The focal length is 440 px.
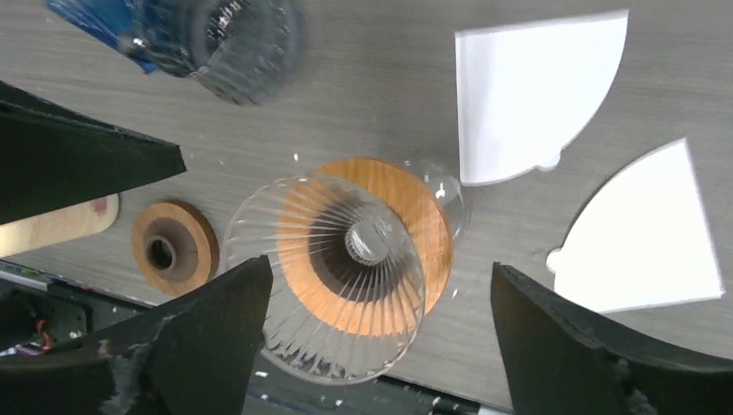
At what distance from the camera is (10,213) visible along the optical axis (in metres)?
0.177

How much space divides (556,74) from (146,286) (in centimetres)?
46.3

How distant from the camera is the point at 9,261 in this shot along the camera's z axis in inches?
22.08

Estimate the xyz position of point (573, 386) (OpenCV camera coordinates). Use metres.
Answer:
(0.039, 0.034, 0.080)

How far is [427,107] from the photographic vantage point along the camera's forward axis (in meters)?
0.355

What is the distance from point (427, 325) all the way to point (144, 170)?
0.277 metres

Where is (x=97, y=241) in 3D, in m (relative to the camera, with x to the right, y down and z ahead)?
(-0.303, 0.039, 0.504)

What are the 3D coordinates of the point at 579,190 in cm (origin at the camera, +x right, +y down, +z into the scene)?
(16.4, -1.3, 32.8)

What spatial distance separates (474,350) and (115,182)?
0.309 m

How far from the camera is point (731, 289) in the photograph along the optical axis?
30.5 centimetres

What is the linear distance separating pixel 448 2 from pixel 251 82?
16.6 centimetres

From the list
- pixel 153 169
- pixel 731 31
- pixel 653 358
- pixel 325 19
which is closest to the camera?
pixel 653 358

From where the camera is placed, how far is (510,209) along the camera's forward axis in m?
0.348

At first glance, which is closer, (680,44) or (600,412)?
(600,412)

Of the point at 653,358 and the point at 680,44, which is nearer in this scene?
the point at 653,358

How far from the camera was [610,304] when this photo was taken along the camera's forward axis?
334 mm

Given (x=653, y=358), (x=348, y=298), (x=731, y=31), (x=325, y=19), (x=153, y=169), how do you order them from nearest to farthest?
(x=653, y=358)
(x=153, y=169)
(x=348, y=298)
(x=731, y=31)
(x=325, y=19)

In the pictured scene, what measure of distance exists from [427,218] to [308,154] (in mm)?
202

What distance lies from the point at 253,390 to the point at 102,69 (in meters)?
0.366

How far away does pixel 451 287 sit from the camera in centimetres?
37.7

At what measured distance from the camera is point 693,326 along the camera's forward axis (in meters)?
0.318

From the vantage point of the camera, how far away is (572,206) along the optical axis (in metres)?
0.332

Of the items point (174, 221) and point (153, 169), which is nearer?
point (153, 169)
